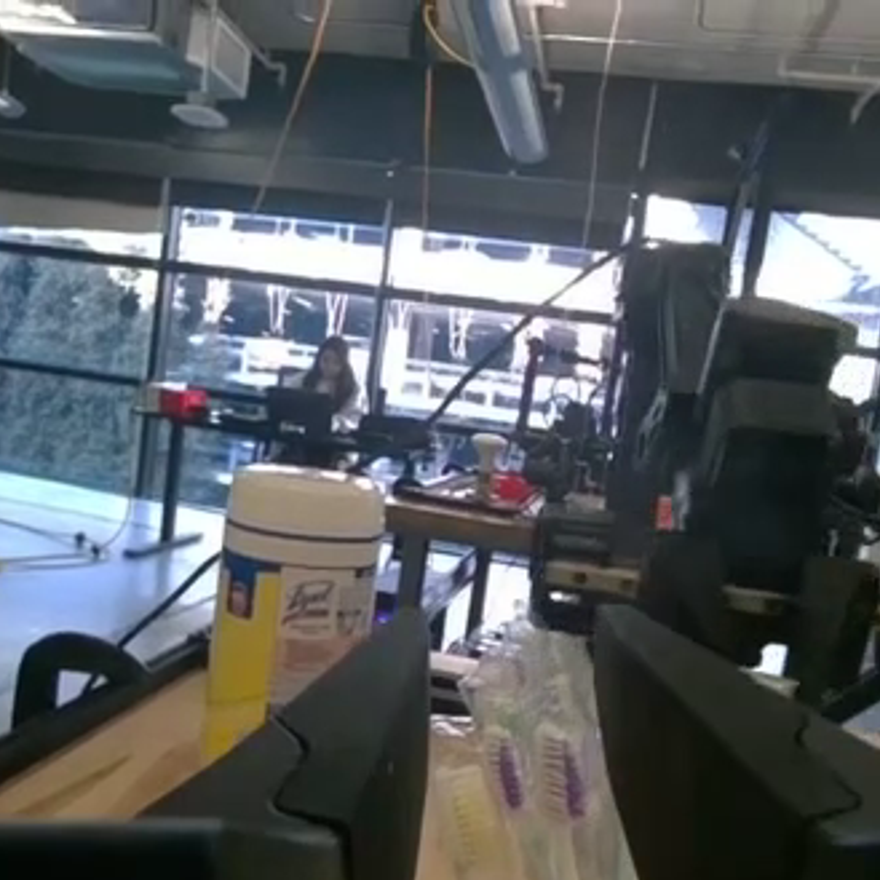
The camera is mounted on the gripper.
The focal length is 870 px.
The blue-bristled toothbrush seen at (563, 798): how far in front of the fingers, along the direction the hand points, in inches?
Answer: Roughly 4.8 in
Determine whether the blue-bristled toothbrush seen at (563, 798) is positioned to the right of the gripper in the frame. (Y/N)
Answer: Y
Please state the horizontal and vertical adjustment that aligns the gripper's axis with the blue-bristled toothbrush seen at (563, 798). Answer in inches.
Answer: Right by 1.1 in, down by 4.9 in
